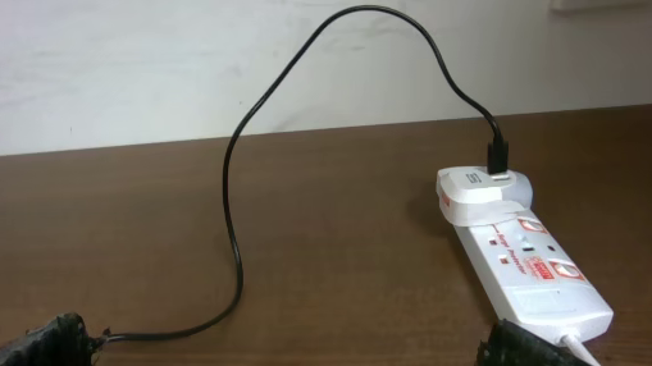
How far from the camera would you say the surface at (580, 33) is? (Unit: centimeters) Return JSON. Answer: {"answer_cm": 58.2}
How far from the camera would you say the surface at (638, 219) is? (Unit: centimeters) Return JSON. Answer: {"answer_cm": 40.3}
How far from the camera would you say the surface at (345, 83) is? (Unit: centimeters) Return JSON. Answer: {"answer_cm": 59.3}
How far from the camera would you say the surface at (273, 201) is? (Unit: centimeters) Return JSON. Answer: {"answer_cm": 45.8}
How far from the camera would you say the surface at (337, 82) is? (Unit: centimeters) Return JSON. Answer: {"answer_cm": 59.1}
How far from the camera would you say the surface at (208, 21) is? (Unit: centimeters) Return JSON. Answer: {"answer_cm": 53.8}
